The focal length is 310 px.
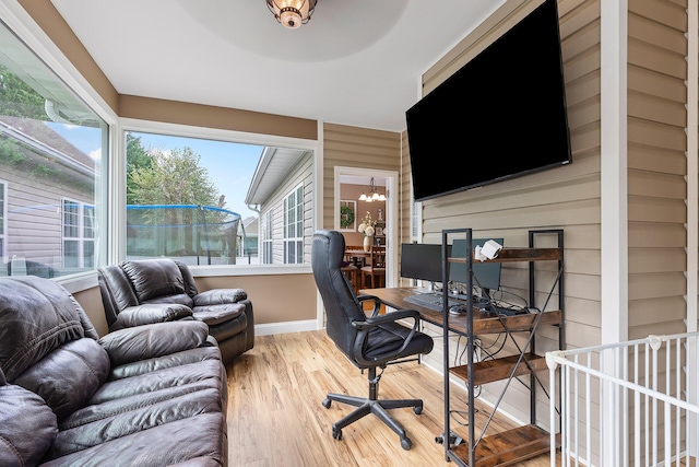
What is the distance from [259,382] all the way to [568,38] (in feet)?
10.4

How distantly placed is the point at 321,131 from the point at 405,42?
70.9 inches

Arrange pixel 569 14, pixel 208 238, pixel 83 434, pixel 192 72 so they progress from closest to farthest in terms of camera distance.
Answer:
pixel 83 434
pixel 569 14
pixel 192 72
pixel 208 238

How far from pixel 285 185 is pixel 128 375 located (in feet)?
11.0

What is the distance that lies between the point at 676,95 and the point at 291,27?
7.05 feet

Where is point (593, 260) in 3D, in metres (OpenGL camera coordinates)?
(1.26, -0.14, -1.60)

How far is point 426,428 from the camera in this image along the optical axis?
1.96m

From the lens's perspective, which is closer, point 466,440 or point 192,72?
point 466,440

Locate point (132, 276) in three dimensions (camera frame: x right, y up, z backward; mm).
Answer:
(-1950, -383, -2791)

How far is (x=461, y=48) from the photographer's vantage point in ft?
8.05

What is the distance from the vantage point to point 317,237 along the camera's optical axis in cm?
199

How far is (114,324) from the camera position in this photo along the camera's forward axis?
229 centimetres

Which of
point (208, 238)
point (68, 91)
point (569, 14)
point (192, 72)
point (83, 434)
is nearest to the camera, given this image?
point (83, 434)

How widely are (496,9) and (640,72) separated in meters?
1.02

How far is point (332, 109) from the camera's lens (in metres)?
3.72

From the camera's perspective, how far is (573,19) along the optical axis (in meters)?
1.70

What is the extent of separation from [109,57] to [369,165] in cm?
289

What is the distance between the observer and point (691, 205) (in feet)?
5.54

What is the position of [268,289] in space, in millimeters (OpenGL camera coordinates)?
(-1009, -691, -3848)

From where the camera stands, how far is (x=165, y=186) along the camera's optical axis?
3.56 m

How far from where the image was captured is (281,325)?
3879 millimetres

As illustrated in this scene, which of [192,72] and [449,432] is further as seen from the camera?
[192,72]
